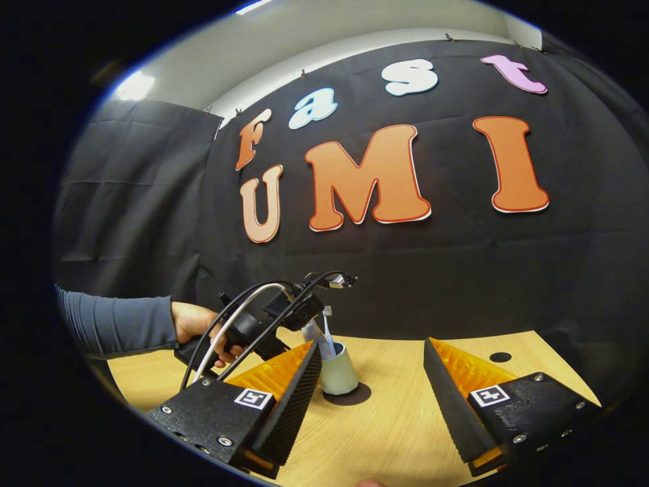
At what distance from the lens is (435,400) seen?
243 mm

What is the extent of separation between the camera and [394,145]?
18.83 inches

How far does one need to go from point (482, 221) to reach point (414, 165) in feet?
0.719

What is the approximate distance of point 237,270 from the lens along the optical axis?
36.03 inches

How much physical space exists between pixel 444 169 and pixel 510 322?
46.3 cm

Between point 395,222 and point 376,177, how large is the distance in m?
0.138

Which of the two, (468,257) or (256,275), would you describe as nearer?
(468,257)

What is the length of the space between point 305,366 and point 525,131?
2.102ft

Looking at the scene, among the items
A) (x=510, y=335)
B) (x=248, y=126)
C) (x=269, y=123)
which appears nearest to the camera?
(x=510, y=335)

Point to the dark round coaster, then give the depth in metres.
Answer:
(356, 395), 0.314 metres

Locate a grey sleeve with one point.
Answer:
[116,325]

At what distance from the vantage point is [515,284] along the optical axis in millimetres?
341

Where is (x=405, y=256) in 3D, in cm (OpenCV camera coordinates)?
(19.4, 3.6, 49.8)

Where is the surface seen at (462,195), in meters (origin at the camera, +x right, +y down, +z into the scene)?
(0.298, -0.124, 0.397)

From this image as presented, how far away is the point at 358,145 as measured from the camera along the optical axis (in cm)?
53.9

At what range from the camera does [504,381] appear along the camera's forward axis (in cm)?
5.5

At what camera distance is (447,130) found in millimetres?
400

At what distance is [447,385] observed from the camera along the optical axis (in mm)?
70

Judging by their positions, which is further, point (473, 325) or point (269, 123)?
point (269, 123)
